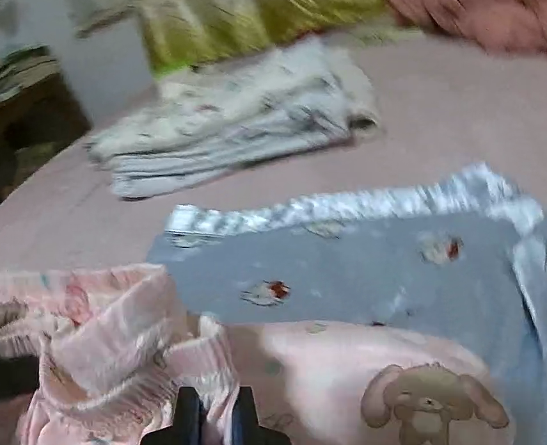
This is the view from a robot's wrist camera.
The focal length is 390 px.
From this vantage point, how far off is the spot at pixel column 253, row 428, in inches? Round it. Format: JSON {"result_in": 4}
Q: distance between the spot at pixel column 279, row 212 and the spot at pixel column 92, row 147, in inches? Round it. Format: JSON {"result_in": 11}
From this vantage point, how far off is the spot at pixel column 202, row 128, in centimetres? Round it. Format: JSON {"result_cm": 41}
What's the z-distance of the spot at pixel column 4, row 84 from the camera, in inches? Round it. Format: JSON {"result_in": 47}
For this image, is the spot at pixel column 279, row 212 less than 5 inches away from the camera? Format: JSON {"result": false}
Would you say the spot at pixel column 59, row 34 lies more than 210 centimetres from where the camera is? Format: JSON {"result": false}
